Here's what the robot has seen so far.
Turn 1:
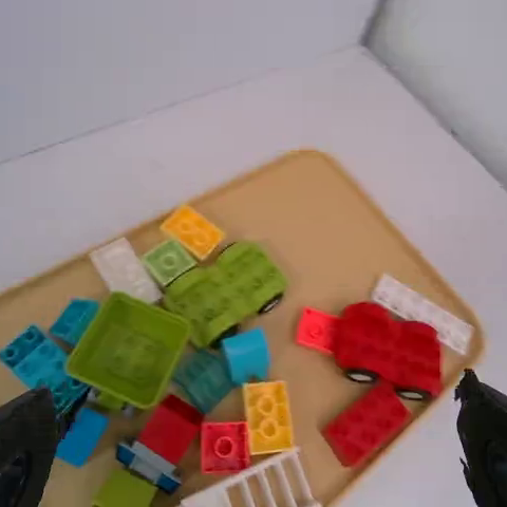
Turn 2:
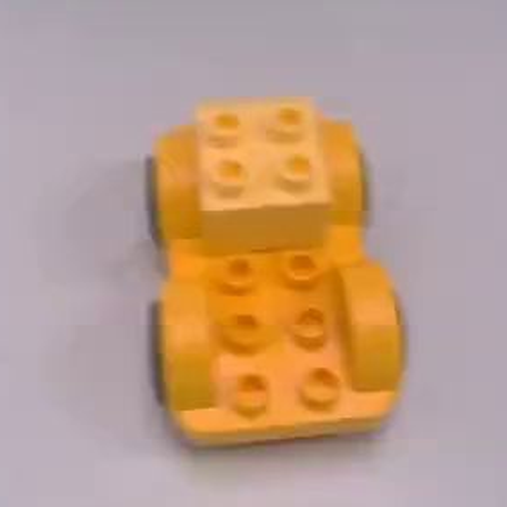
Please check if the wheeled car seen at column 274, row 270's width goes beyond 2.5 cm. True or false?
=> True.
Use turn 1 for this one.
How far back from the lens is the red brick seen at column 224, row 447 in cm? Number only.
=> 28.2
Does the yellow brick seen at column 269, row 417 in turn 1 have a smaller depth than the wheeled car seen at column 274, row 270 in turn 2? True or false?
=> False.
